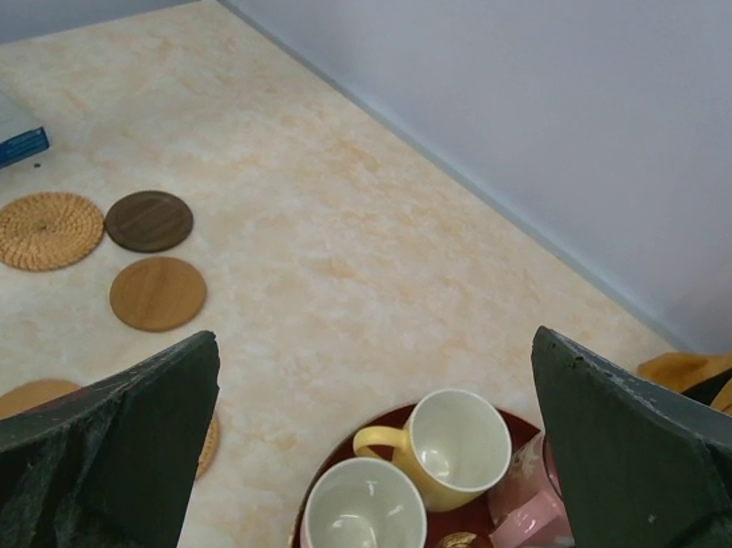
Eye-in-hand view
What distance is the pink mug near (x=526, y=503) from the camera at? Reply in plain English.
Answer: Close to 39.8 cm.
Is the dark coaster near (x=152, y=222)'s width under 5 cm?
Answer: No.
